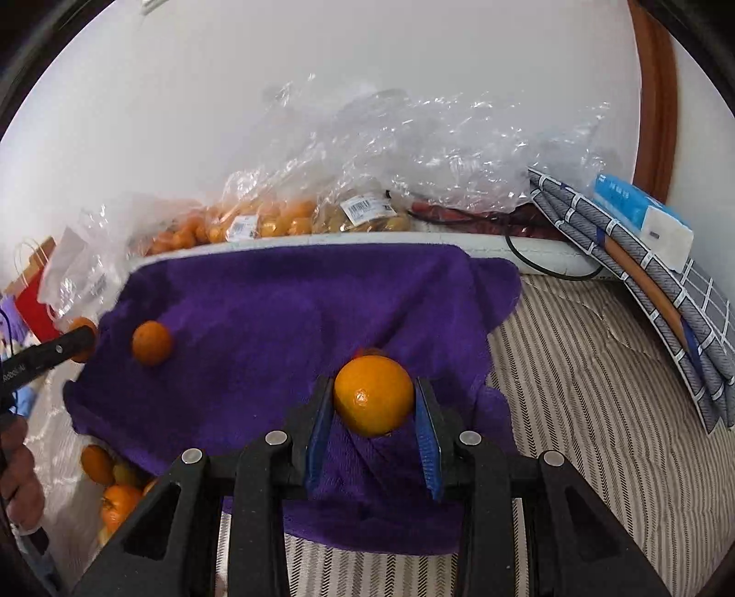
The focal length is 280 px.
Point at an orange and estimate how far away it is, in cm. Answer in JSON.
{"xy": [373, 390], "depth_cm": 10.2}
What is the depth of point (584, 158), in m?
0.270
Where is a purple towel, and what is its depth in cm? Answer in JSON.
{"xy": [261, 322], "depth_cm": 22.1}
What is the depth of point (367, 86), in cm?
28.3
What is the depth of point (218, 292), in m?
0.258
